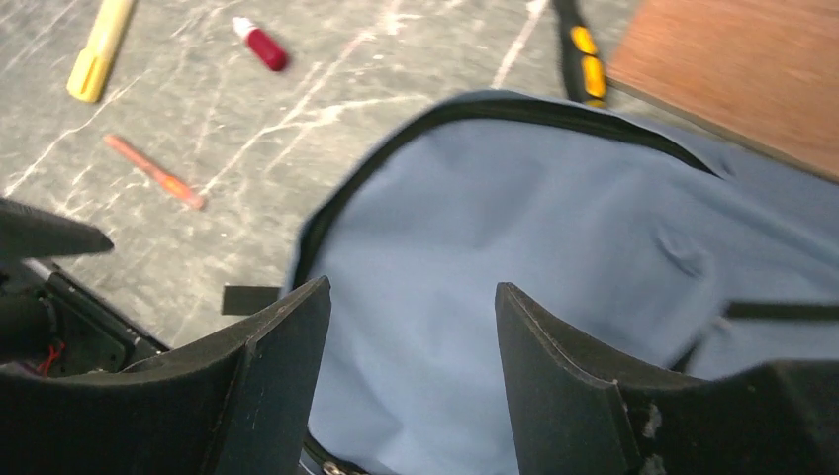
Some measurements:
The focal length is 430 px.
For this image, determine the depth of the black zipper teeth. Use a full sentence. From the lens, the black zipper teeth is about 255 mm away.
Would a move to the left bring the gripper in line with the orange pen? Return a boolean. true
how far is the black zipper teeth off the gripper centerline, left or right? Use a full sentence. Measured sideways from the fingers, the position of the black zipper teeth is 66 mm right.
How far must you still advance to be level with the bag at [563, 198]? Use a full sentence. The forward offset of the bag from the gripper's fingertips along the tool axis is 103 mm.
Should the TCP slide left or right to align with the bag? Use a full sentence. The lateral correction needed for the bag is to the right.
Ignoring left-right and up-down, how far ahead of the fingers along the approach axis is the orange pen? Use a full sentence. To be level with the orange pen, the gripper must still advance 205 mm.
